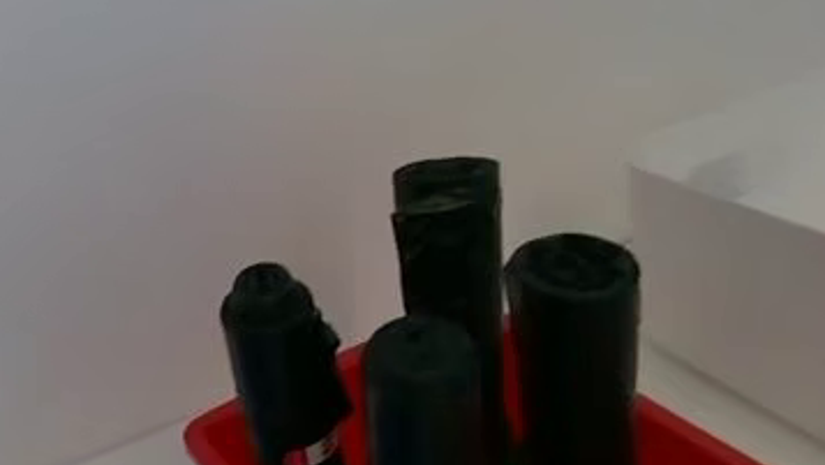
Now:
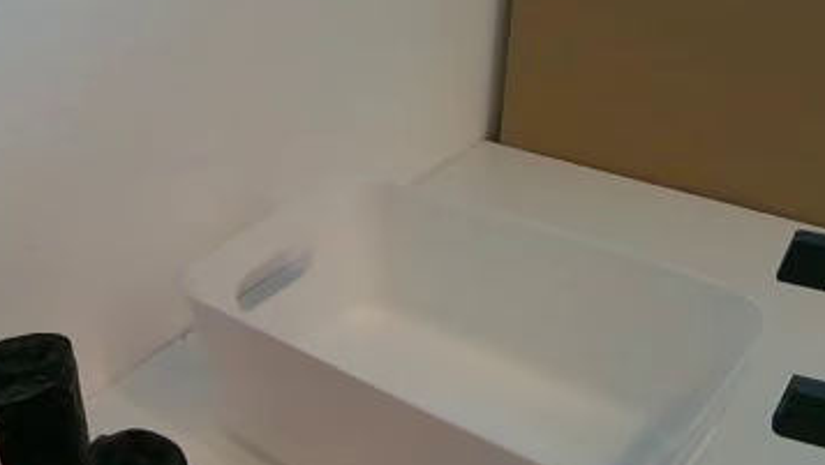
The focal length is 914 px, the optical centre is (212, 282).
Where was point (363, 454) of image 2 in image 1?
out of view
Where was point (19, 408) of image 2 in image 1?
[434, 222]
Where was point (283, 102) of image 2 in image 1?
out of view
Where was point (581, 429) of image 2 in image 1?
out of view
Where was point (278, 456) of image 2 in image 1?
[722, 372]
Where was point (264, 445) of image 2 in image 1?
[704, 358]
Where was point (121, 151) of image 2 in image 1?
[560, 18]
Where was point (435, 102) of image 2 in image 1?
out of view
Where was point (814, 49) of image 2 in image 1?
out of view
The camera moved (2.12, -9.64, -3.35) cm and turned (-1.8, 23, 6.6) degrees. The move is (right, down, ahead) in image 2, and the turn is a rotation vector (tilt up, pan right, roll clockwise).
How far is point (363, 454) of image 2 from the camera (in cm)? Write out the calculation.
In image 1: out of view, so can't triangulate
Depth by eye ~ 49.9 cm
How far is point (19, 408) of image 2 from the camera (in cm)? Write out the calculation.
In image 1: (434, 222)
Lens distortion: small
Without the rotation = (434, 222) rotated by (1.8, -23, -6.6) degrees = (52, 190)
Parallax in y = 190 - 408 = -218 px
Pixels from centre = 190 - 282 = -92 px
Depth = (focal length * move down - pixels from centre * move ahead) / parallax = (914 * (-9.64) - (-92) * (-3.35)) / (-218) = (-8810.96 - 308.2) / (-218) = -9119.16 / (-218) = 41.8 cm
